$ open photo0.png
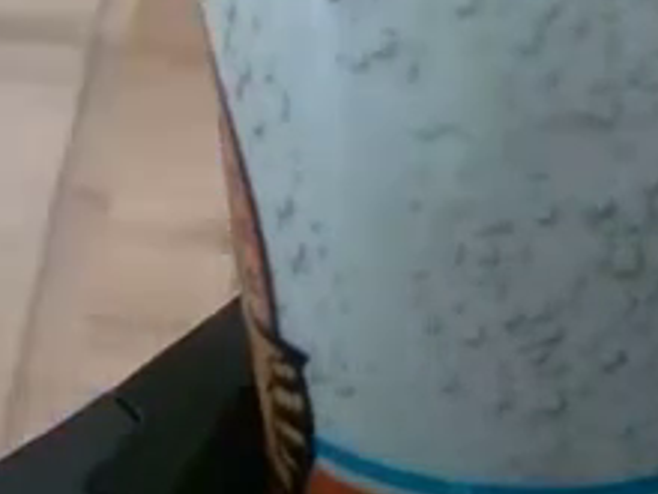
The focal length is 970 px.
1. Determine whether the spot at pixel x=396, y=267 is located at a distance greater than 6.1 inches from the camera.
No.
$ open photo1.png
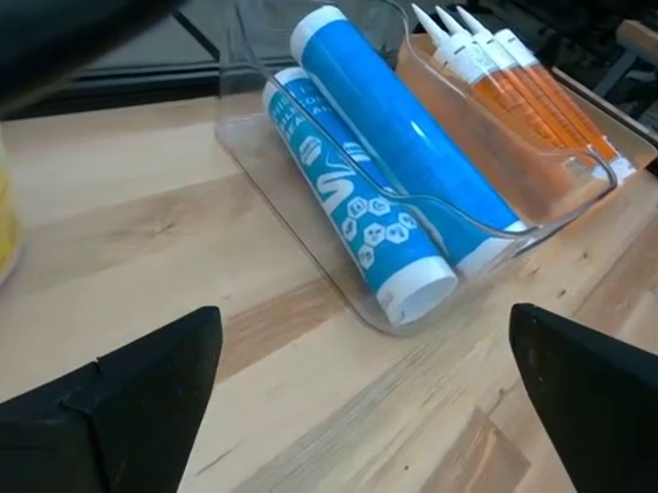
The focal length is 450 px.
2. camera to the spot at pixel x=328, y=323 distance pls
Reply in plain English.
The depth is 10.7 inches.
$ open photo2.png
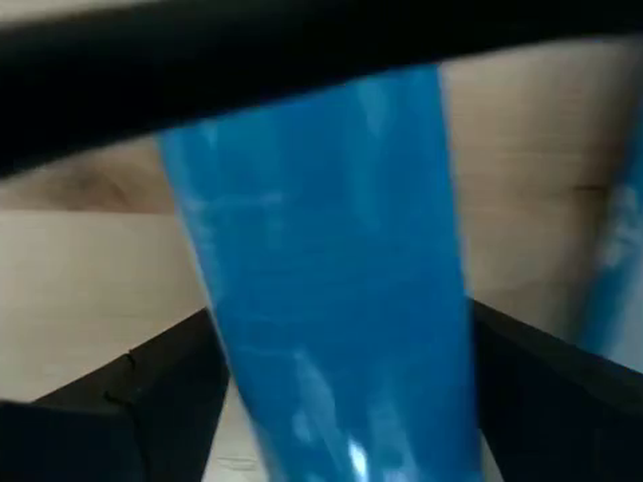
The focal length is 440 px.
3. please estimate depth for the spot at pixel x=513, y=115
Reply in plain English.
I'd estimate 4.7 inches.
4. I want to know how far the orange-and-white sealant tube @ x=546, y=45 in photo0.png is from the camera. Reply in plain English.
It's about 2.2 inches away.
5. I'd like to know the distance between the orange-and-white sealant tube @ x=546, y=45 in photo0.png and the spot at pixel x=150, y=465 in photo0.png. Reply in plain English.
About 1.5 inches.
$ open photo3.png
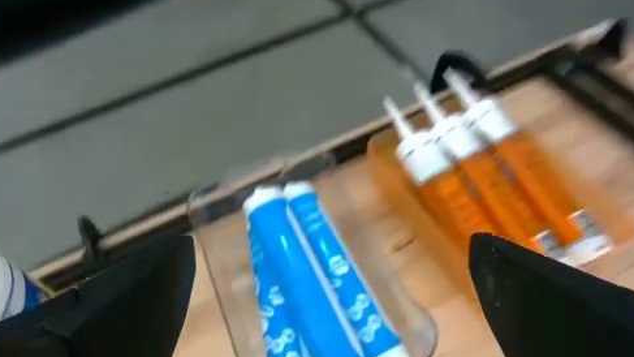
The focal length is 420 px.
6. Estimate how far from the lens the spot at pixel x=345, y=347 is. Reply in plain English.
It's roughly 15.0 inches from the lens.
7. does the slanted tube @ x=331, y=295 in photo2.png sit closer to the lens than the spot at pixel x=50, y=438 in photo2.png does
No.
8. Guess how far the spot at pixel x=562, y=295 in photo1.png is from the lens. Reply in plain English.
About 14.4 inches from the camera.
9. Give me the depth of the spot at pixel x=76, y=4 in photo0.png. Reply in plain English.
The depth is 10.9 inches.
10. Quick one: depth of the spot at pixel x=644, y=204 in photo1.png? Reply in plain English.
Looks like 21.7 inches.
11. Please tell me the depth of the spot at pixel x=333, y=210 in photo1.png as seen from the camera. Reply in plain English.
11.5 inches.
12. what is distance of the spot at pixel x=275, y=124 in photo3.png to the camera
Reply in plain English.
Close to 69.5 inches.
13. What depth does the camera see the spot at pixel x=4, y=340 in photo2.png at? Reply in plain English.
4.5 inches, roughly.
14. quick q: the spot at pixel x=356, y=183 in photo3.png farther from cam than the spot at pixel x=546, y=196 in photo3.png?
Yes.
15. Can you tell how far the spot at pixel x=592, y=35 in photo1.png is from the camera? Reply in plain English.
About 155.5 inches.
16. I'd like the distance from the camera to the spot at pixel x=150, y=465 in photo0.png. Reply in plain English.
Somewhere near 2.6 inches.
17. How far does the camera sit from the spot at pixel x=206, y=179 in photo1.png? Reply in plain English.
Depth: 12.7 inches.
